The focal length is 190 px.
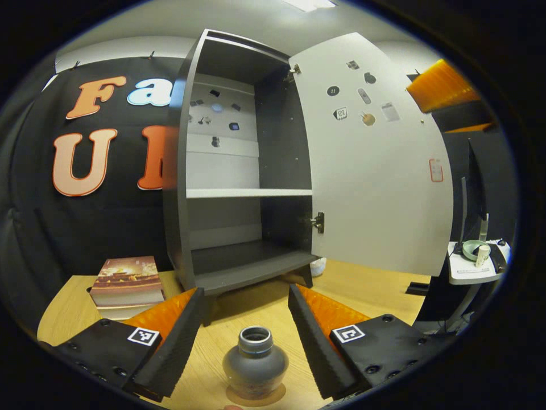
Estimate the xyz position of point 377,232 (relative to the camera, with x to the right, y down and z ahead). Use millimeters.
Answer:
(241, 68, 363)

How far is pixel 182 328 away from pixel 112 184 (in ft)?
2.42

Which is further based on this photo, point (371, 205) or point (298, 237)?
point (298, 237)

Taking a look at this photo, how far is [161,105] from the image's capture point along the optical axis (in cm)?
62.3

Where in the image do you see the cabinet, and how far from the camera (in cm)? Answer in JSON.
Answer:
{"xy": [222, 171], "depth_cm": 64.3}

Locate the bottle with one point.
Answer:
(255, 361)

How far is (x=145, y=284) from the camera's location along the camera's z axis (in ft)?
0.97

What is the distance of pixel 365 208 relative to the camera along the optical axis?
38.8cm

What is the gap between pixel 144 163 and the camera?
0.59m

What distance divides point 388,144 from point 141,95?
1018 millimetres

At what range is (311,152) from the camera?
0.52 m

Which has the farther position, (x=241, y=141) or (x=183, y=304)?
(x=241, y=141)

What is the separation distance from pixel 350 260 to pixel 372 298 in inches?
7.38

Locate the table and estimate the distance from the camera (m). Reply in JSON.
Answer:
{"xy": [244, 310], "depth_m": 0.421}

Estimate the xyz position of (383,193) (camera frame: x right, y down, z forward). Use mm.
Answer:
(248, -28, 353)

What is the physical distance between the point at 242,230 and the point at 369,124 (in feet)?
1.88

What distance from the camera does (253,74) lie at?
633 millimetres

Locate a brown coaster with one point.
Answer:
(273,396)

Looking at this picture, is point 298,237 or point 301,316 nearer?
point 301,316

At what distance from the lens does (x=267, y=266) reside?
43.4 centimetres

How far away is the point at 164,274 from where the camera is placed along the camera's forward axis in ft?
1.97

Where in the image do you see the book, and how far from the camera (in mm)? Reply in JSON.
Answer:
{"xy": [128, 279], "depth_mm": 297}
